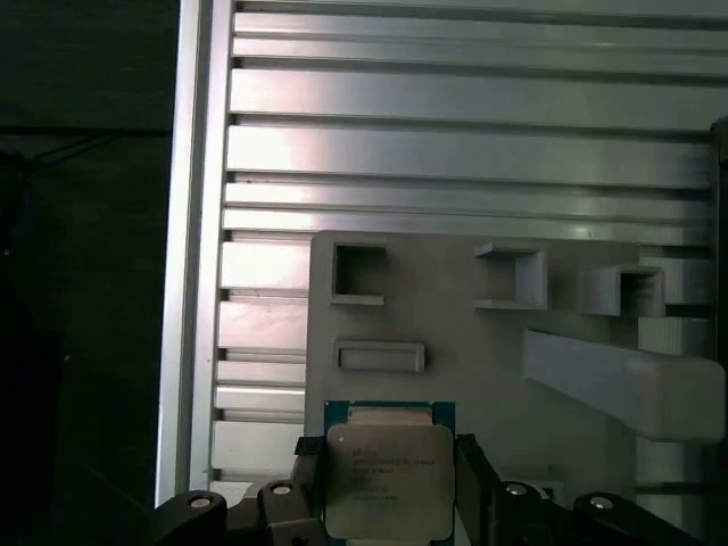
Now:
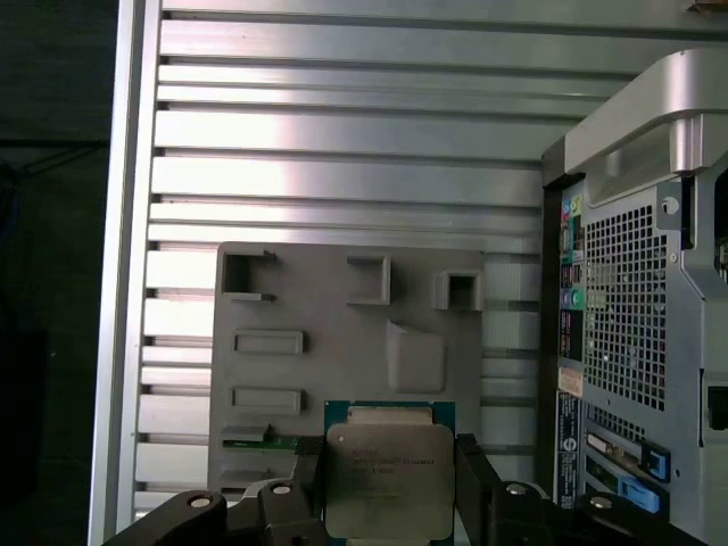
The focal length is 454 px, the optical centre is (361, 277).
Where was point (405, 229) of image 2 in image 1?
[541, 216]
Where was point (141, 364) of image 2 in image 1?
[215, 383]
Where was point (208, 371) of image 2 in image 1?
[301, 392]
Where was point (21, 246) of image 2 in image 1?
[33, 242]
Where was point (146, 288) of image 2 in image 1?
[220, 288]
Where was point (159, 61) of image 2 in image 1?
[235, 9]
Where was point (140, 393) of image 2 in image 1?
[214, 419]
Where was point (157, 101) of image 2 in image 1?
[232, 57]
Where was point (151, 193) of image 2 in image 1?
[226, 171]
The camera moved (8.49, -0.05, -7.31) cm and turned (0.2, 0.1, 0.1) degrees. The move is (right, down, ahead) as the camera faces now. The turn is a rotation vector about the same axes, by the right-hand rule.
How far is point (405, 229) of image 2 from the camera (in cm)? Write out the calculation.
In image 1: (541, 216)
Lens distortion: small
Corrected for the turn = (541, 216) rotated by (-0.2, -0.1, -0.1) degrees = (540, 217)
Disparity in x = 540 - 405 = 135 px
Pixels from centre = 540 - 361 = 179 px
Depth = (focal length * move right - pixels from centre * move ahead) / disparity = (454 * 8.49 - 179 * (-7.31)) / 135 = (3854.46 - (-1308.49)) / 135 = 5162.95 / 135 = 38.2 cm
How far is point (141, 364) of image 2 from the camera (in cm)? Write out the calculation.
In image 1: (215, 383)
Lens distortion: small
Corrected for the turn = (215, 383) rotated by (-0.2, -0.1, -0.1) degrees = (214, 385)
Disparity in x = 214 - 141 = 73 px
Pixels from centre = 214 - 361 = -147 px
Depth = (focal length * move right - pixels from centre * move ahead) / disparity = (454 * 8.49 - (-147) * (-7.31)) / 73 = (3854.46 - 1074.57) / 73 = 2779.89 / 73 = 38.1 cm
